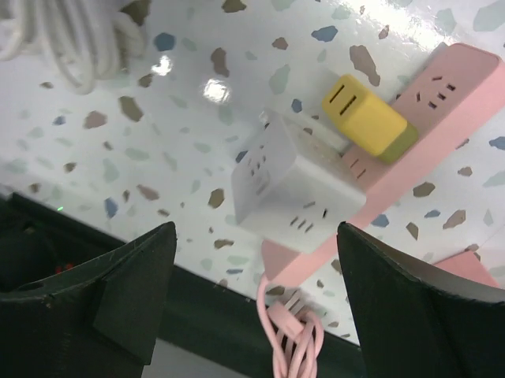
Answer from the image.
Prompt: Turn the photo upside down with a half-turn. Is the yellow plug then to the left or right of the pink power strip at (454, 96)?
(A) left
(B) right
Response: B

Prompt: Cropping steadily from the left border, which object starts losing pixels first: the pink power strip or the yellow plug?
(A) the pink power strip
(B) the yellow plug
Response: B

